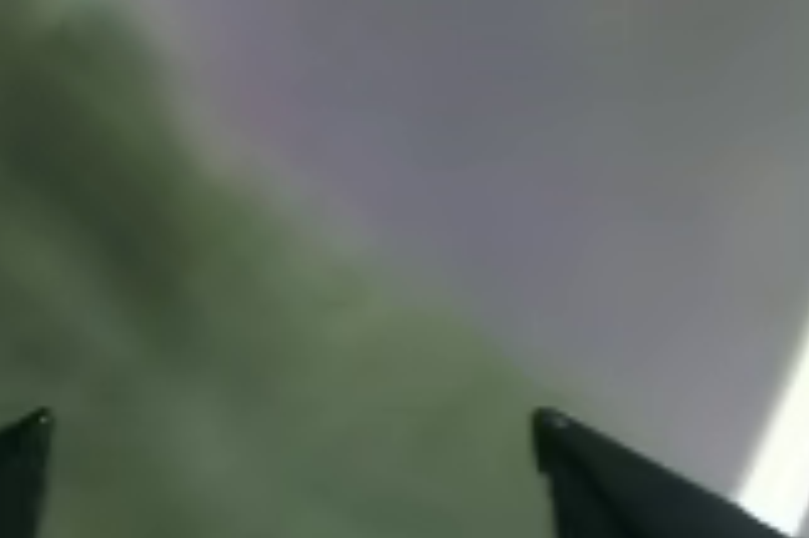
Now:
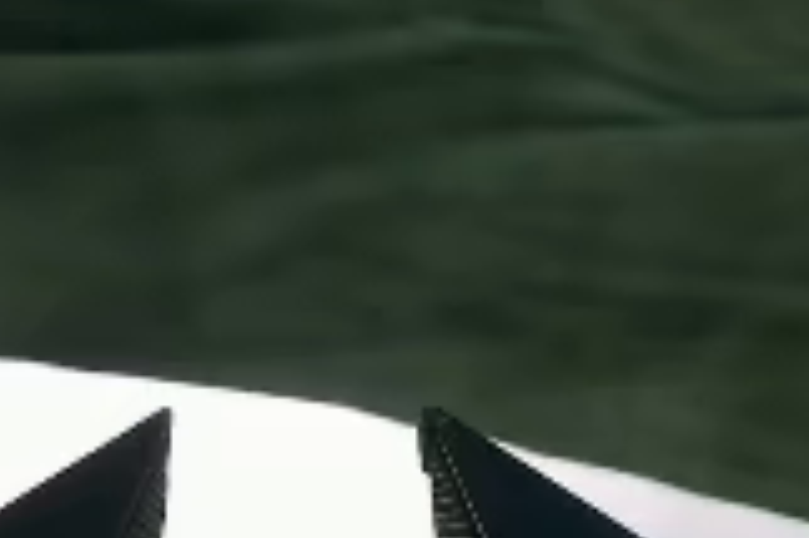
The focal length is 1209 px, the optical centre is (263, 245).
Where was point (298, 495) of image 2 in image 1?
out of view
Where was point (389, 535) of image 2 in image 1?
out of view
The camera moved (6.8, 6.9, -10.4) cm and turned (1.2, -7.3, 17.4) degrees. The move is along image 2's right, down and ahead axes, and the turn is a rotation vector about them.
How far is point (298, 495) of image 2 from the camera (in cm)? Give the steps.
In image 1: out of view, so can't triangulate
Estimated depth ≈ 40.8 cm
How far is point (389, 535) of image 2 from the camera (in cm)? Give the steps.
In image 1: out of view, so can't triangulate
Estimated depth ≈ 41.5 cm
